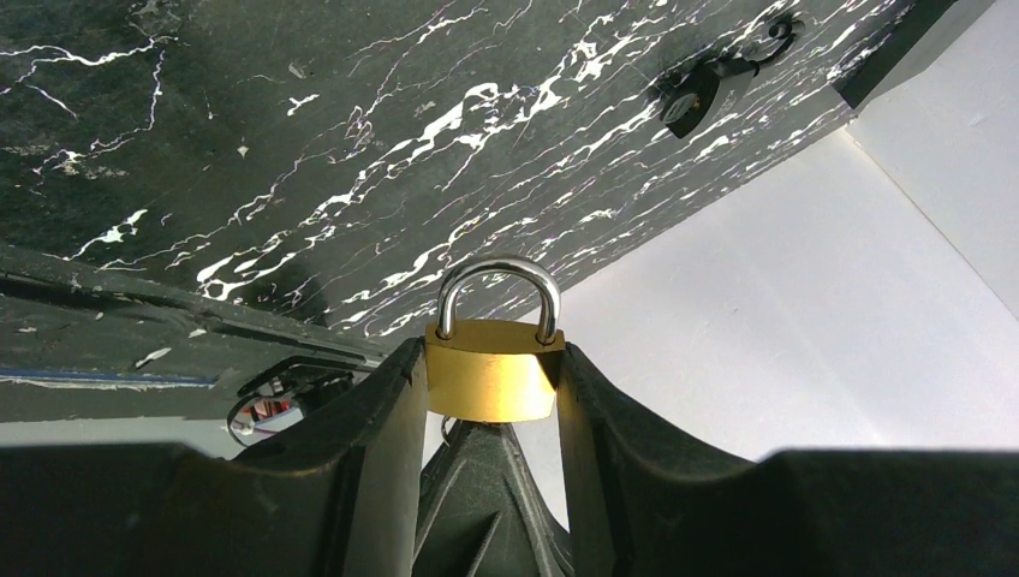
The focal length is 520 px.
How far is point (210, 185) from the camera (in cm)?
24.0
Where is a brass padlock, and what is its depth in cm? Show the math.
Position in the image: (489, 360)
Edges: (425, 339), (564, 339)
Apparent size = 564 - 425 = 139 px
Real size: about 3.8 cm
Distance from the camera = focal length * real size / apparent size = 520 * 3.8 / 139 = 14.2 cm
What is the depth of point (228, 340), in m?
0.391
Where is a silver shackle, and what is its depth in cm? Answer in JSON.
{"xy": [482, 265], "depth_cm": 13.2}
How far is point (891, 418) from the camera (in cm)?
70.3
